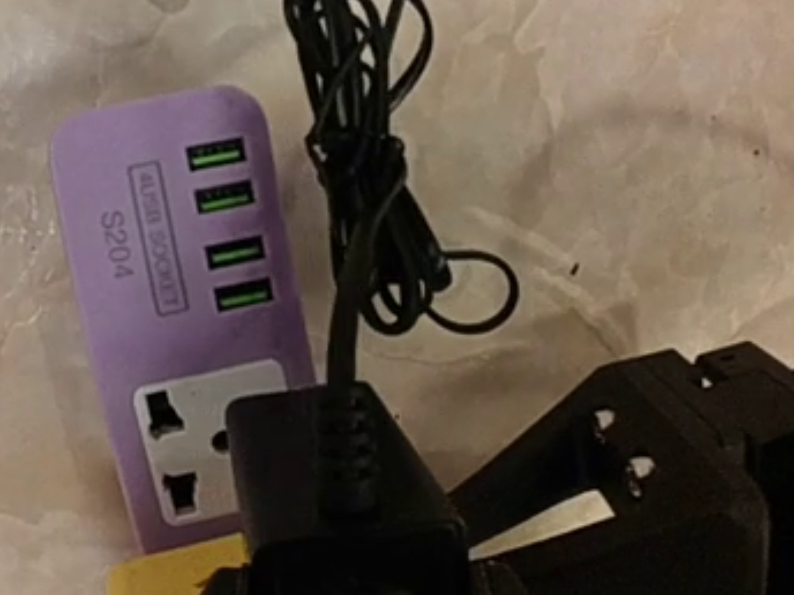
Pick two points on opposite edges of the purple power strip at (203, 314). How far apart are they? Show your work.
Physical size ≈ 4.7 cm
Edges: (86, 338), (297, 296)
Size in the image = √((297 - 86)² + (338 - 296)²) = 215 px
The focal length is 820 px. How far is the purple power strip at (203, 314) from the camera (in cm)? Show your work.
Distance from the camera = focal length · physical size / size in the image = 820 · 4.7 / 215 = 17.9 cm
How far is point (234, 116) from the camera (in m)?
0.176
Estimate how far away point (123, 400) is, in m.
0.169
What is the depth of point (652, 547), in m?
0.109
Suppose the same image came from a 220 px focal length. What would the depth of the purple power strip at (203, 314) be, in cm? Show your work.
Distance from the camera = focal length · physical size / size in the image = 220 · 4.7 / 215 = 4.8 cm
